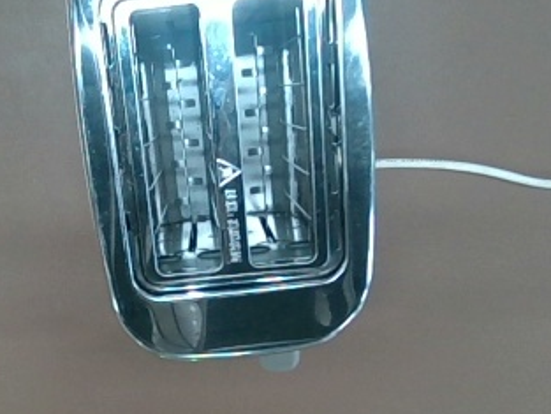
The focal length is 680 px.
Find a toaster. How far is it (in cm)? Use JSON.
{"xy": [224, 120], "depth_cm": 37.5}
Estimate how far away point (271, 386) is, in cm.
59.4
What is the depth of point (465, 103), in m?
0.52
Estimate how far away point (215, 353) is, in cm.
39.1
